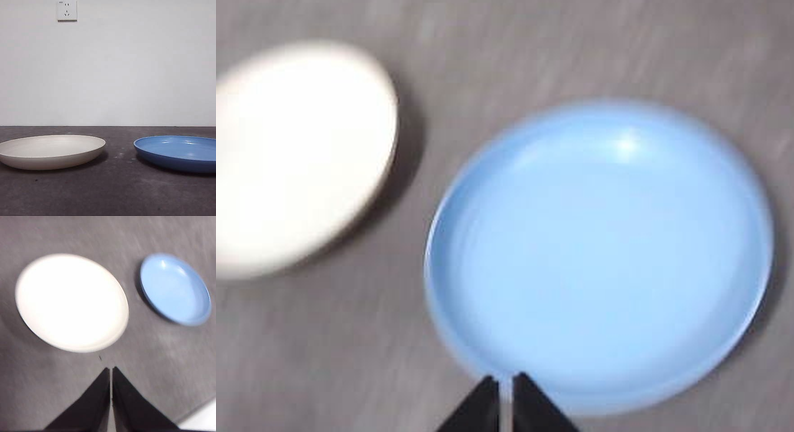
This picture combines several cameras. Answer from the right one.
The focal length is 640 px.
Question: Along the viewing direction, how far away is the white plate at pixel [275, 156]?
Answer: About 19.8 in

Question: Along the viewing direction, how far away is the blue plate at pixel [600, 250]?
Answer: About 15.7 in

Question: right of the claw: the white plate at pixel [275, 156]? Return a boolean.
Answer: False

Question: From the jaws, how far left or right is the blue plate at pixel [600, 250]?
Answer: Right: 2.4 in

